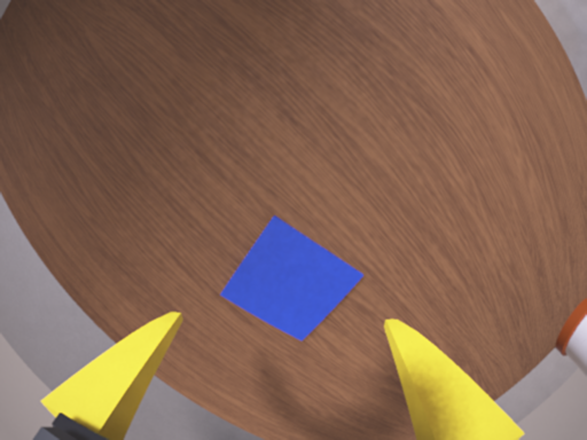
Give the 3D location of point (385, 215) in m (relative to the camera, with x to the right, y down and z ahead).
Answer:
(0.057, -0.002, 0.154)

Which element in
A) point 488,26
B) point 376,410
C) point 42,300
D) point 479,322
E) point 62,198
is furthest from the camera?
point 42,300

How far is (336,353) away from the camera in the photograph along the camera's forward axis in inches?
7.38

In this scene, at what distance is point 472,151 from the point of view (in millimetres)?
139

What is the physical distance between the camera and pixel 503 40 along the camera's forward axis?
0.11 meters

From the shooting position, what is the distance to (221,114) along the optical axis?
0.458 feet

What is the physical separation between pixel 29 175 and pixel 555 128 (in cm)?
47.4

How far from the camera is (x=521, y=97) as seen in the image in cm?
12.4

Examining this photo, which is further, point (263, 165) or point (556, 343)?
point (556, 343)

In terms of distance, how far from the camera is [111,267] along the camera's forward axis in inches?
6.83

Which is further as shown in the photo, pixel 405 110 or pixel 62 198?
pixel 62 198

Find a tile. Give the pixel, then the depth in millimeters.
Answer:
(290,280), 166 millimeters

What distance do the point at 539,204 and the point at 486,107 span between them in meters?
0.10

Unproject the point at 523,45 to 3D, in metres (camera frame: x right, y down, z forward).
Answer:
(0.178, -0.136, 0.110)

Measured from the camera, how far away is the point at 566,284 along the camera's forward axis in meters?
0.17

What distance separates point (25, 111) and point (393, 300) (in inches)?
14.45

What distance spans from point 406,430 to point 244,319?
272 millimetres

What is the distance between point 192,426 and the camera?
5.462ft
